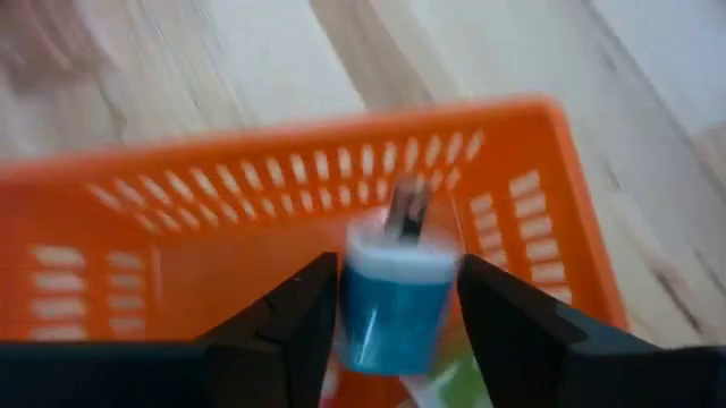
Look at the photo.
pre-approach gripper alignment for the orange bin at (204, 198) = 2.4 inches left, 0.7 inches up.
the orange bin at (204, 198) distance from lens = 4.6 inches.
